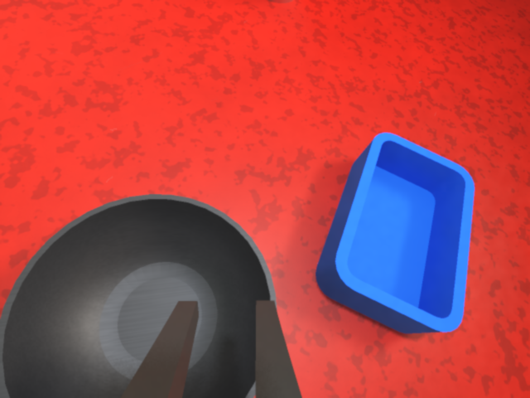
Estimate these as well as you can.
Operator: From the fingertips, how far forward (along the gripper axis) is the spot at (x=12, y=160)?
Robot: About 4.9 inches
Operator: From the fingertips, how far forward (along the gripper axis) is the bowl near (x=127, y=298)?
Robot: About 2.5 inches
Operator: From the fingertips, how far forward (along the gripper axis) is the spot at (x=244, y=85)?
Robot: About 8.5 inches
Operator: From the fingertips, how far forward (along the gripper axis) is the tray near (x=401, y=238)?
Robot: About 4.7 inches
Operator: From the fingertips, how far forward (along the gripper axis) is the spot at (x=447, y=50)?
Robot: About 12.6 inches
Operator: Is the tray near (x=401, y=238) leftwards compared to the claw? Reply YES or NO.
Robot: NO
